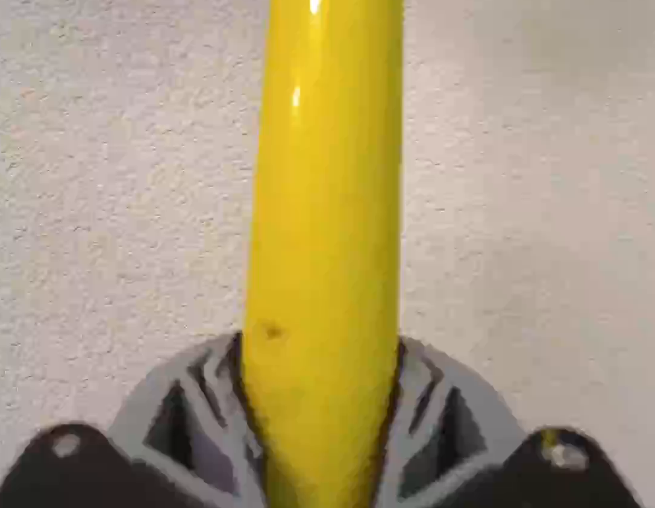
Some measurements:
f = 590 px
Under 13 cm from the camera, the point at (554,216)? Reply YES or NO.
NO.
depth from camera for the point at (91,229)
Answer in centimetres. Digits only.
26.2
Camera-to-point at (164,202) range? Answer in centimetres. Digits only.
26.8
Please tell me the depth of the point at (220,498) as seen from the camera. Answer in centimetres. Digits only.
7.5
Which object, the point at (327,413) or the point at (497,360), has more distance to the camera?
point at (497,360)
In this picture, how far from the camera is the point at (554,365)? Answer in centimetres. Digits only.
31.0
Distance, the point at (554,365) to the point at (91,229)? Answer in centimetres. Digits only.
24.1
